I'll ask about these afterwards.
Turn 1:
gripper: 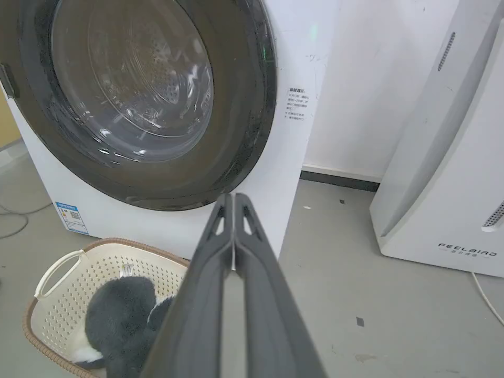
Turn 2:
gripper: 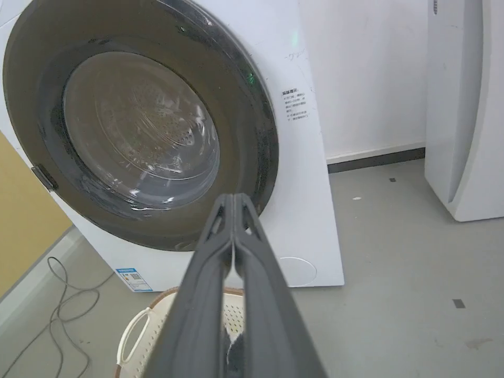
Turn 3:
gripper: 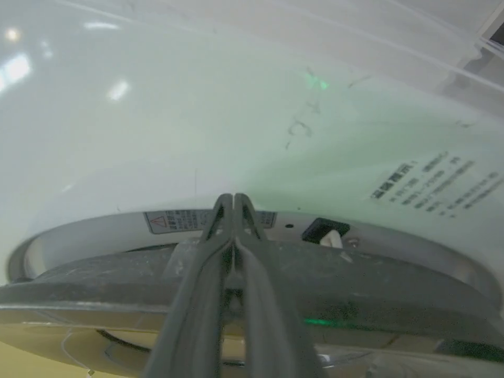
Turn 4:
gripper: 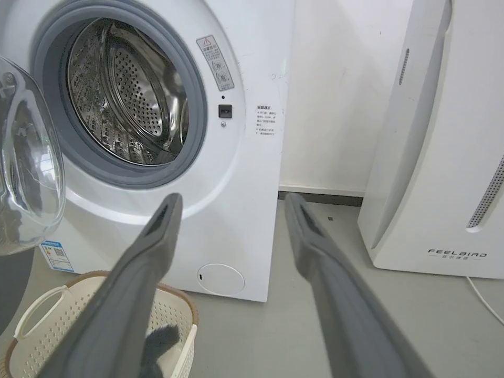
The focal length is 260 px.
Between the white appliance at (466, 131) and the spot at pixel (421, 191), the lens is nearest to the white appliance at (466, 131).
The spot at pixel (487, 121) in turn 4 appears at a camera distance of 52 cm.
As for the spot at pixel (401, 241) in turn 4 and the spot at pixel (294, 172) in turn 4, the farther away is the spot at pixel (294, 172) in turn 4.
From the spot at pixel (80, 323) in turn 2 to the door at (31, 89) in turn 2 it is 72 cm.
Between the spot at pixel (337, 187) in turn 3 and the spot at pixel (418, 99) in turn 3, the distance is 4 cm.
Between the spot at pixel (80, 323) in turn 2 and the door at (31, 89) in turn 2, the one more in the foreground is the door at (31, 89) in turn 2.
